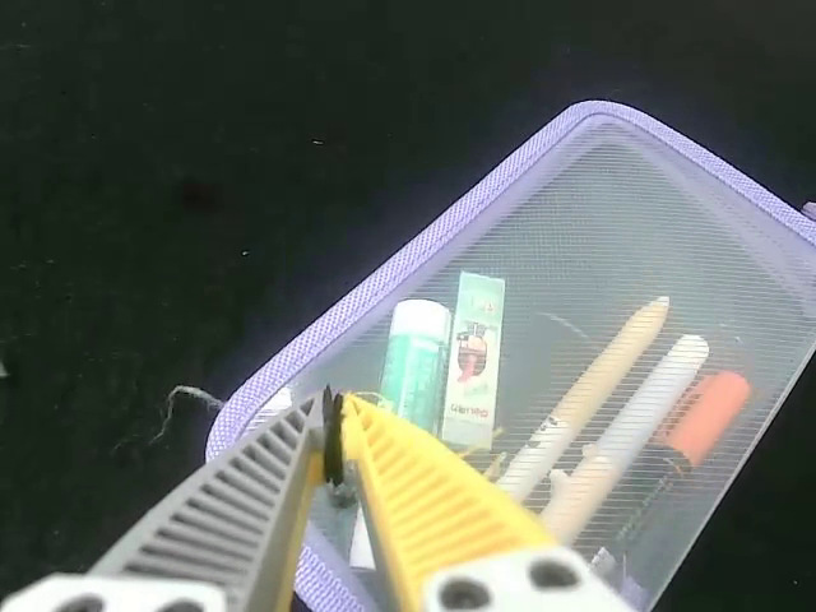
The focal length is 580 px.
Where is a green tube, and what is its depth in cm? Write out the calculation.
Location: (413, 357)
Edges: (386, 362), (444, 368)
Size in the image = sqrt((444 - 386)^2 + (368 - 362)^2) = 58 px
Physical size ≈ 2.0 cm
Depth = focal length * physical size / size in the image = 580 * 2.0 / 58 = 20.0 cm
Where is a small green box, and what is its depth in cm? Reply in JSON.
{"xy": [477, 346], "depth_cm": 20.0}
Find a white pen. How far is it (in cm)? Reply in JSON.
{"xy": [638, 408], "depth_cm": 19.9}
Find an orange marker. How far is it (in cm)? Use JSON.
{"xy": [703, 413], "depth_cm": 19.9}
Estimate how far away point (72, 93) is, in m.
0.242
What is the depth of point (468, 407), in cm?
18.9
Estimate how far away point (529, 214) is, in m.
0.232
